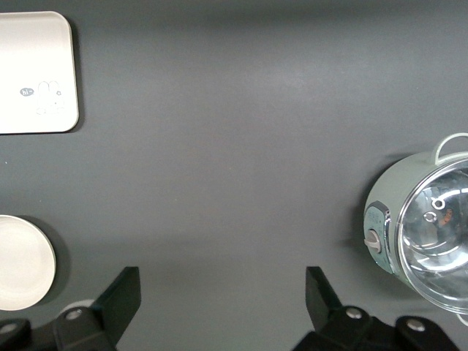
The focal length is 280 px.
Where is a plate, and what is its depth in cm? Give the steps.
Location: (26, 250)
Opposite edges: (27, 221), (27, 307)
Size in the image = 307 − 221 = 86 px
Physical size ≈ 18.1 cm
Distance from the camera = focal length × physical size / size in the image = 280 × 18.1 / 86 = 58.9 cm
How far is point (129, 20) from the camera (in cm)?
53.2
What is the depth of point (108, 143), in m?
0.559
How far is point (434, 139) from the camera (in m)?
0.537
